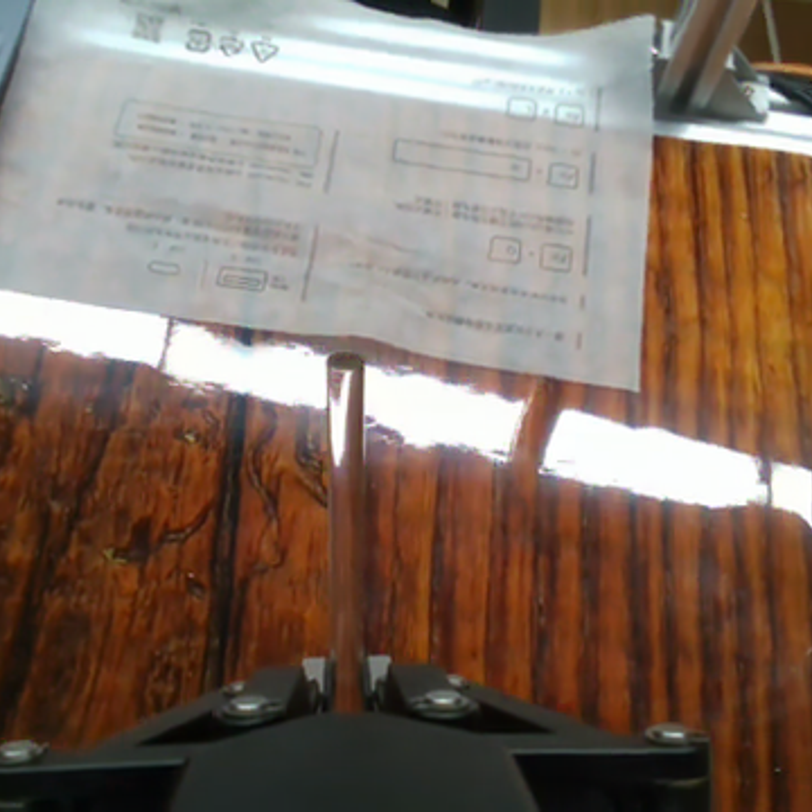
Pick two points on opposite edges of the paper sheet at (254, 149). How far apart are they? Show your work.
True size: about 34.4 cm
Endpoints: (3, 113), (646, 205)
Size in pixels = sqrt((646 - 3)^2 + (205 - 113)^2) = 650 px
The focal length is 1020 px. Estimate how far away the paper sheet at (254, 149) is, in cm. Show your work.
Depth = focal length * true size / size in pixels = 1020 * 34.4 / 650 = 54.0 cm
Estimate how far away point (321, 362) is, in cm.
48.6
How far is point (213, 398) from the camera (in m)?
0.475
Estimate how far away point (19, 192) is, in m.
0.523
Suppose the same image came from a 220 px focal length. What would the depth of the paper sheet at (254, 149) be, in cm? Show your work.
Depth = focal length * true size / size in pixels = 220 * 34.4 / 650 = 11.6 cm
